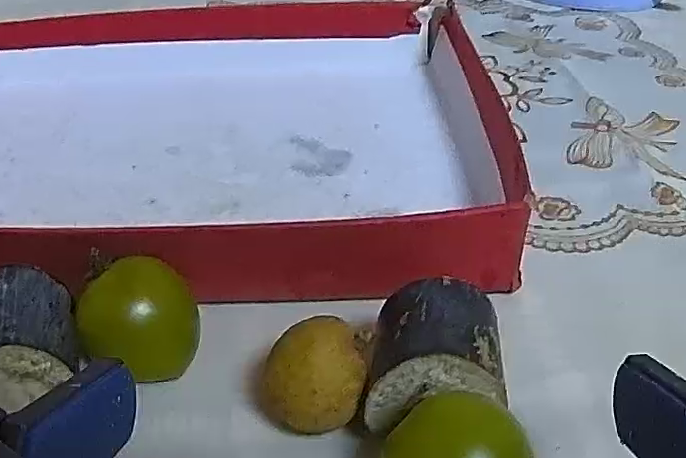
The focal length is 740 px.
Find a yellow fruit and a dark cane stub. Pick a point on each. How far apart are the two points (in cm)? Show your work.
Yellow fruit: at (315, 374), depth ≈ 18.3 cm
Dark cane stub: at (19, 336), depth ≈ 17.4 cm
Gap across the image ≈ 7.7 cm
Depth gap = 18.3 - 17.4 = 0.9 cm
Total distance = √(gap across the image² + depth gap²) = √(7.7² + 0.9²) = 7.8 cm
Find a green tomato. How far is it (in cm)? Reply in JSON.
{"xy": [137, 331], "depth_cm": 19.2}
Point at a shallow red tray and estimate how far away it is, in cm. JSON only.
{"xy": [223, 263], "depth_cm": 22.2}
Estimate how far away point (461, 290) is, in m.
0.199
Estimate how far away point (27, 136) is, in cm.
32.4
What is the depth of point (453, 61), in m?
0.355
